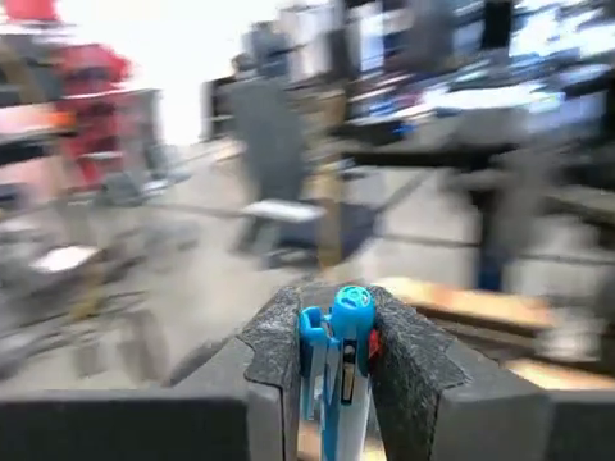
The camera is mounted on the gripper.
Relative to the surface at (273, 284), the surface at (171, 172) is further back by 0.67 m.
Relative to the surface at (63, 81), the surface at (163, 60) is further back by 0.55 m.
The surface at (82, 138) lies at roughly 2.68 m from the camera.
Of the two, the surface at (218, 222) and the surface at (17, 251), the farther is the surface at (218, 222).
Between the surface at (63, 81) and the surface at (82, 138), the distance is 0.36 m.
